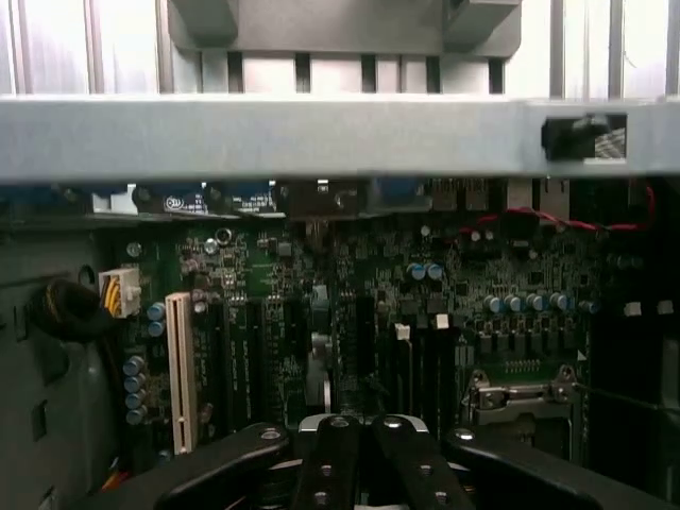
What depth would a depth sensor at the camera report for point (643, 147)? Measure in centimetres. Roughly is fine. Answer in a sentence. It's about 9 centimeters away.
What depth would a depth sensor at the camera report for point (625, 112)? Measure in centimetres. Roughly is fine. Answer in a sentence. It's about 9 centimeters away.
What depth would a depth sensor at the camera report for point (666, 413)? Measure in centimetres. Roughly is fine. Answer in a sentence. It's about 26 centimeters away.
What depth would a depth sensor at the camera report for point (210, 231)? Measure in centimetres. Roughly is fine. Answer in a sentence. It's about 23 centimeters away.
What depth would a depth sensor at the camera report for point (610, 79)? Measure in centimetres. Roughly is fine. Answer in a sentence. It's about 27 centimeters away.
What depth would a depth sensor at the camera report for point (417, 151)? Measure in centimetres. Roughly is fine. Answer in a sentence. It's about 9 centimeters away.
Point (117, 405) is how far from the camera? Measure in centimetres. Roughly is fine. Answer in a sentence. It's about 23 centimeters away.
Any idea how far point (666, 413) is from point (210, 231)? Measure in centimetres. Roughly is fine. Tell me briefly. approx 30 centimeters
